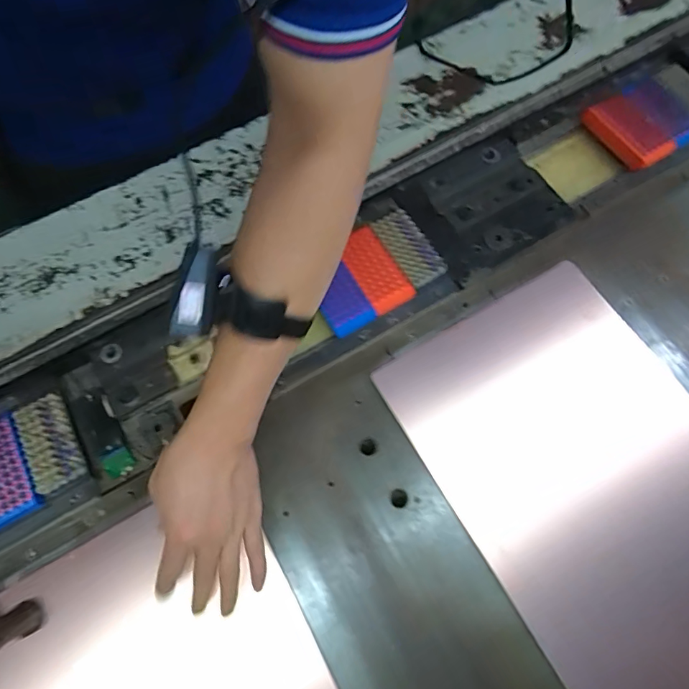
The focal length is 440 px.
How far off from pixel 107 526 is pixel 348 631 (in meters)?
0.266

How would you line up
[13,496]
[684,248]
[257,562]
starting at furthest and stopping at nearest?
[684,248] → [13,496] → [257,562]

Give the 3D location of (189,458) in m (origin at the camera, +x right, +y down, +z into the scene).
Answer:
(-0.128, 0.093, 0.360)

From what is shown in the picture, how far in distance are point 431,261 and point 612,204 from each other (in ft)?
0.906

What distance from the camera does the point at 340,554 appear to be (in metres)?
0.462

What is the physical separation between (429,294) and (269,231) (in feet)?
0.961

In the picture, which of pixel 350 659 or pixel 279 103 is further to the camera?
pixel 350 659

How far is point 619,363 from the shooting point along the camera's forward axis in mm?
540

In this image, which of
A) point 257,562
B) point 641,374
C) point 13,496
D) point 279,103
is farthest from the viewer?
point 641,374

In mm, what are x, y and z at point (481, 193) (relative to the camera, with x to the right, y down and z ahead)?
(177, -199, 585)

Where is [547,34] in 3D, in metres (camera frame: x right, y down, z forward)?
(0.280, -0.431, 0.614)

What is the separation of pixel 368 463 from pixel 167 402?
24.5cm

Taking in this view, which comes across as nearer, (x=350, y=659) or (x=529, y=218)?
(x=350, y=659)

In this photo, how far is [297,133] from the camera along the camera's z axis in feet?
0.915

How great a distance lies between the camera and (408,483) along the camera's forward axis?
48.2cm

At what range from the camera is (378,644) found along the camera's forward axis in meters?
0.437

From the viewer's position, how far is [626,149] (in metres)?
0.618

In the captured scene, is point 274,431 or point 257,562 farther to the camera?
point 274,431

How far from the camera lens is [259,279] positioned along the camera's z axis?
1.031 feet

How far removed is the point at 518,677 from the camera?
43.1 centimetres

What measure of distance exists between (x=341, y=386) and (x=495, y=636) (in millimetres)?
278

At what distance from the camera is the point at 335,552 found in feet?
1.515

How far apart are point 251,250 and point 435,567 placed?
361mm
